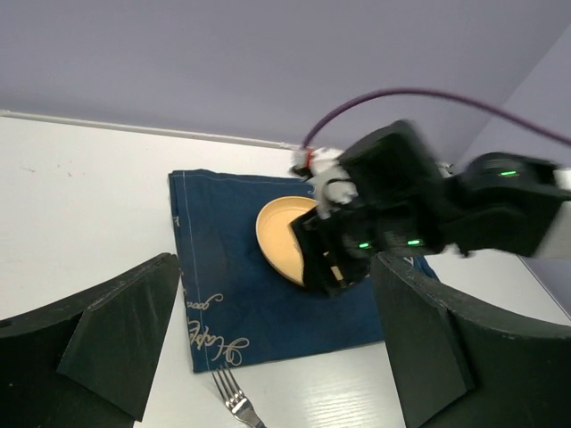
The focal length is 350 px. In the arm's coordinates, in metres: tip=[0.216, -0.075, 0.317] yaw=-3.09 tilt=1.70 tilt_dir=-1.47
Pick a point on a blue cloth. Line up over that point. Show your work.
Blue cloth: at (248, 316)
Spot straight below the gripper: below the picture
Offset right in the picture ~ 0.047 m
Offset up in the picture ~ 0.154 m
Picture right, in the arm's axes = (cos(yaw), sin(yaw)) = (cos(-3.09), sin(-3.09)) = (-0.999, -0.052)
Picture up, in the arm's axes = (-sin(yaw), cos(yaw)) = (0.052, -0.999)
Move = offset right * picture right + offset up * picture up = 0.047 * (-0.999, -0.052) + 0.154 * (0.052, -0.999) = (-0.039, -0.156) m
Target = tip + move = (0.216, -0.075) + (-0.039, -0.156) = (0.177, -0.231) m
Length of the move = sqrt((-0.039)**2 + (-0.156)**2) = 0.161 m
Already lined up (within 0.02 m)? 0.161 >= 0.02, so no
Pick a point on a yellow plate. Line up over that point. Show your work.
Yellow plate: at (277, 240)
Spot straight below the gripper: below the picture
Offset right in the picture ~ 0.083 m
Offset up in the picture ~ 0.301 m
Picture right, in the arm's axes = (cos(yaw), sin(yaw)) = (cos(-3.09), sin(-3.09)) = (-0.999, -0.052)
Picture up, in the arm's axes = (-sin(yaw), cos(yaw)) = (0.052, -0.999)
Move = offset right * picture right + offset up * picture up = 0.083 * (-0.999, -0.052) + 0.301 * (0.052, -0.999) = (-0.067, -0.305) m
Target = tip + move = (0.216, -0.075) + (-0.067, -0.305) = (0.149, -0.380) m
Length of the move = sqrt((-0.067)**2 + (-0.305)**2) = 0.312 m
Already lined up (within 0.02 m)? 0.312 >= 0.02, so no
